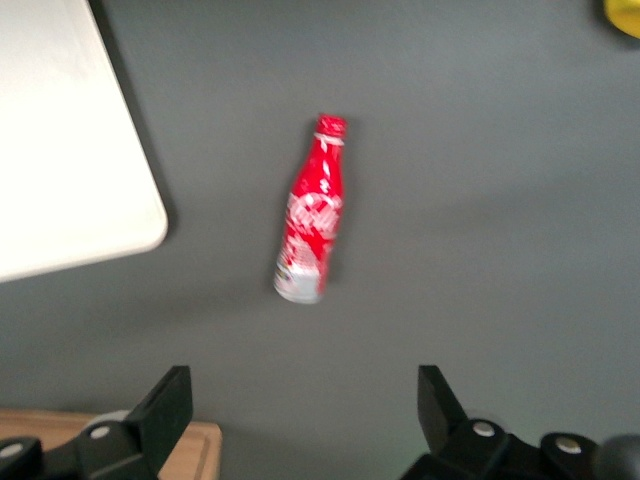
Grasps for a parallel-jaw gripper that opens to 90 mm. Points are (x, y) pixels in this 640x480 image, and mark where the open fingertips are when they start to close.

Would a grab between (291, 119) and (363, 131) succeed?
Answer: No

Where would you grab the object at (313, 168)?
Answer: [[277, 203], [347, 215]]

